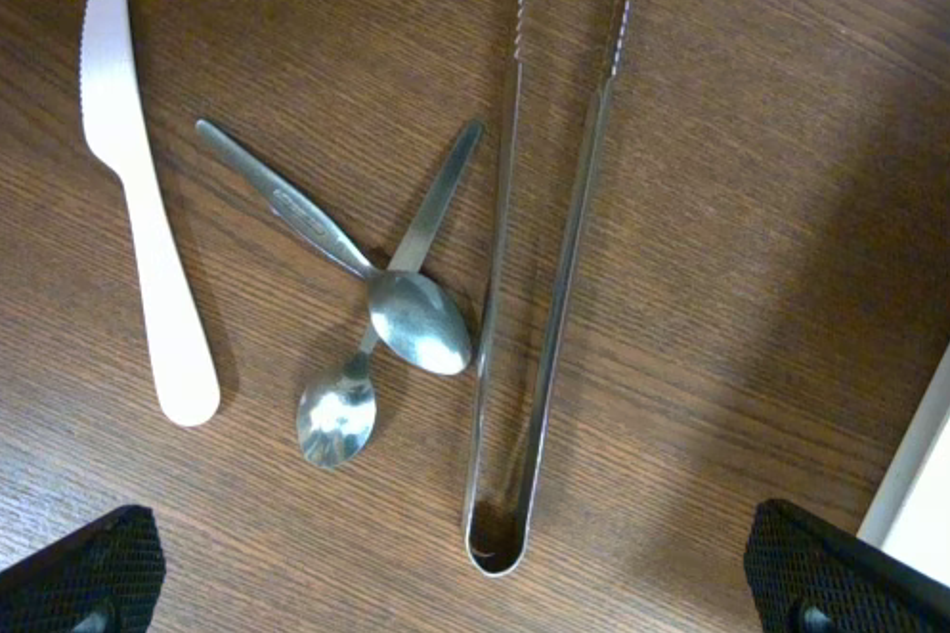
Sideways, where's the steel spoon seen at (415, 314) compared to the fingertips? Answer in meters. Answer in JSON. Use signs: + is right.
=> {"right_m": -0.014}
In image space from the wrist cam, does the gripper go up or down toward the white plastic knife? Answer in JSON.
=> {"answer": "up"}
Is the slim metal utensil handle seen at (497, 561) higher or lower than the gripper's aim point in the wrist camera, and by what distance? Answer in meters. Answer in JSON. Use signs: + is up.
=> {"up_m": -0.110}
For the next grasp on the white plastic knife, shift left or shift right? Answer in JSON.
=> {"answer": "left"}
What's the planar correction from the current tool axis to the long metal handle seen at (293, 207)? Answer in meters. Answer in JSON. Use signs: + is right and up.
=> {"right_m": -0.060, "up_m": 0.008}
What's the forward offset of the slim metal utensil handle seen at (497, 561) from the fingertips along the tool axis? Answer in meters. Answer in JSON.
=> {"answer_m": 0.096}
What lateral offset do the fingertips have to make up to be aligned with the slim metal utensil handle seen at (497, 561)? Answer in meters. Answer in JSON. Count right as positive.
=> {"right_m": 0.015}
